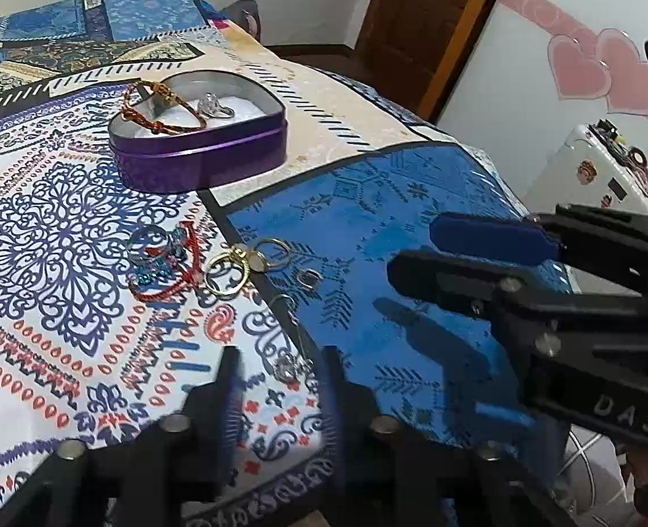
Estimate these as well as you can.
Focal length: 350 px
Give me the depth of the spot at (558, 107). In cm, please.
Maybe 83.0 cm.
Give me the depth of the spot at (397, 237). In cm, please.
Maybe 17.8 cm.
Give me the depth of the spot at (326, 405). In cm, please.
Maybe 9.7 cm.
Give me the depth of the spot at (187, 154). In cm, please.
Maybe 16.0 cm.
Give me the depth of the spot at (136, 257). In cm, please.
Maybe 14.5 cm.
